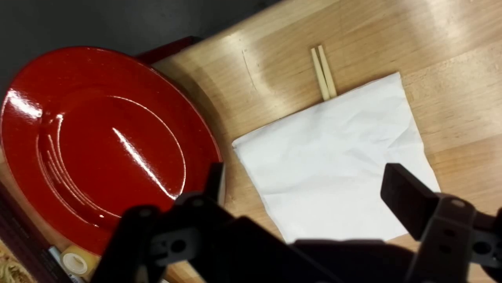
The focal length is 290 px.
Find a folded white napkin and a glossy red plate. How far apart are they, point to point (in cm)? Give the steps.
Folded white napkin: at (333, 157), depth ≈ 28.2 cm
Glossy red plate: at (114, 142), depth ≈ 33.6 cm
Difference in the image plane ≈ 24.1 cm
Depth difference = 33.6 − 28.2 = 5.4 cm
Total distance = √(difference in the image plane² + depth difference²) = √(24.1² + 5.4²) = 24.7 cm
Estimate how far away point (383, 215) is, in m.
0.296
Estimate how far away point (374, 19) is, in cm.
23.6
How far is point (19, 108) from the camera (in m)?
0.325
